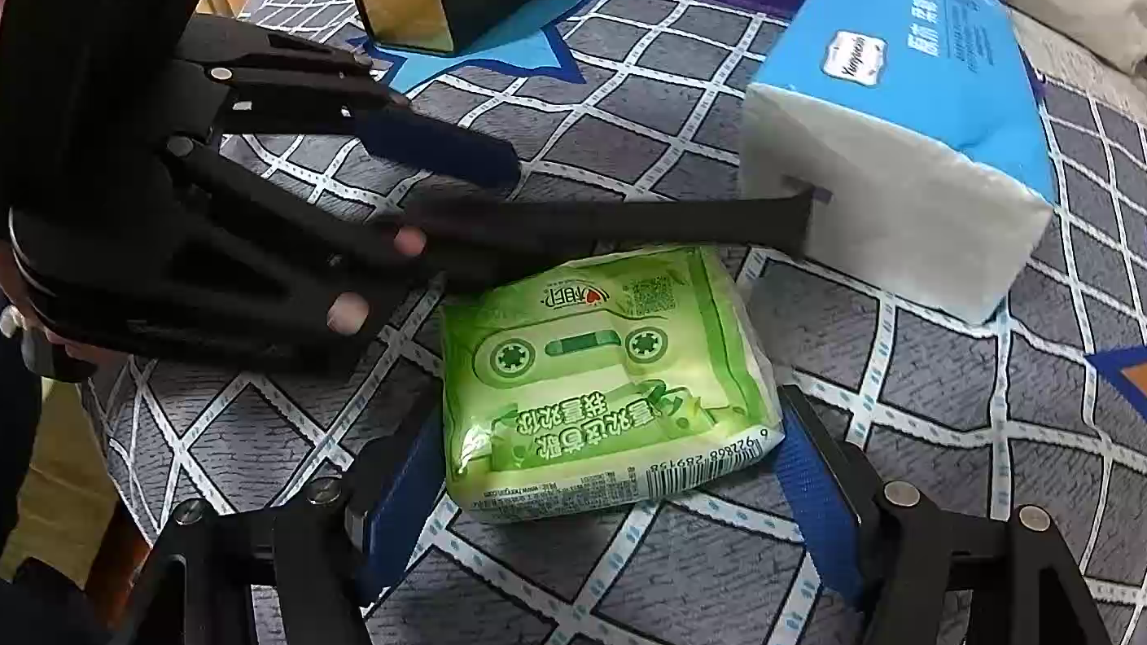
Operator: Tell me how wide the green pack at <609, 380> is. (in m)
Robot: 0.071 m.
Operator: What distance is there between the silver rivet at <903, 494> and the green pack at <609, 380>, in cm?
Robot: 6.2 cm.
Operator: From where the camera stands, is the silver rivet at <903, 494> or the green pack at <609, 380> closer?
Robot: The silver rivet.
